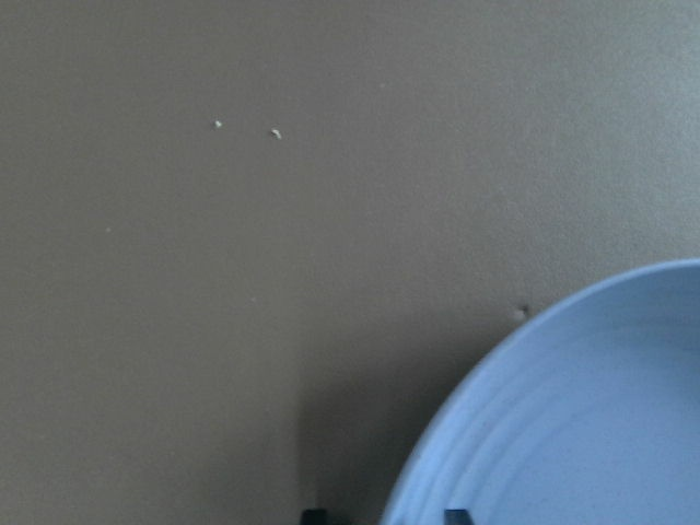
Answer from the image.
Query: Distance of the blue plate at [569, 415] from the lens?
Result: Approx. 172 millimetres
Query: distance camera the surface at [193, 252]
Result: Approx. 156 millimetres
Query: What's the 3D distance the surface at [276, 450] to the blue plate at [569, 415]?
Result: Approx. 99 millimetres
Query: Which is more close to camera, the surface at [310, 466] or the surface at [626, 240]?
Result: The surface at [310, 466]
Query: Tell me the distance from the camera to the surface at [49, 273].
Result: Approx. 148 millimetres
